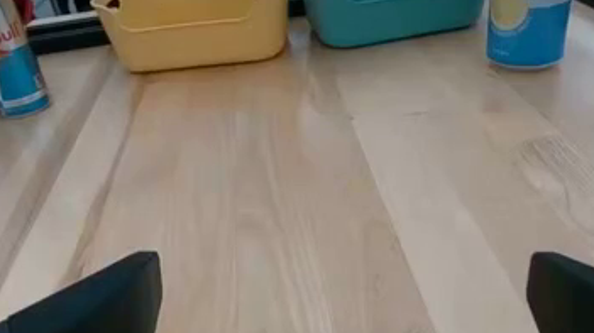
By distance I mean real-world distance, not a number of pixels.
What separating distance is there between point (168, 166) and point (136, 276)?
334mm

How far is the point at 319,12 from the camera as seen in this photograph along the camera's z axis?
562 millimetres

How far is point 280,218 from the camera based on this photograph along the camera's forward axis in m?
0.347

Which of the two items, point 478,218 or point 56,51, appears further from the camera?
point 56,51

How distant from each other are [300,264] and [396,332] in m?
0.071

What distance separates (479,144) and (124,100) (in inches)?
13.18

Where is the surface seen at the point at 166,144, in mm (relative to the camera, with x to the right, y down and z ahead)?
(-107, -18, 448)

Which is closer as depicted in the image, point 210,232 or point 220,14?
point 210,232

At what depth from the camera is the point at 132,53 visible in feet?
1.863

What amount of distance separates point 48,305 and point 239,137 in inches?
14.42

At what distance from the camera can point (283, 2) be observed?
1.834 ft

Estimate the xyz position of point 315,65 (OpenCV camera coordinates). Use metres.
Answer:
(0.018, -0.102, 0.554)

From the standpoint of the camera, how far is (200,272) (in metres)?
0.312

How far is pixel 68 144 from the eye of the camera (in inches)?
18.41

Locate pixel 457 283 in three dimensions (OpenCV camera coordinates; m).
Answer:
(0.083, 0.061, 0.283)

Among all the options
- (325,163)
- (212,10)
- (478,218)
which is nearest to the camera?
(478,218)

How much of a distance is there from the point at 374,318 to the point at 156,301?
0.604 ft

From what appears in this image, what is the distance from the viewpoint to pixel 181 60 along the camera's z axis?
573mm

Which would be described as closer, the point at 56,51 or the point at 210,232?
the point at 210,232

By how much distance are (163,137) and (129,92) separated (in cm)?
11.8

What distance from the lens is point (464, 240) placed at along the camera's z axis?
0.310 meters

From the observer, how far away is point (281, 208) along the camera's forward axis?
35.5cm

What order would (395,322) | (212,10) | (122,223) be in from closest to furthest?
(395,322) < (122,223) < (212,10)
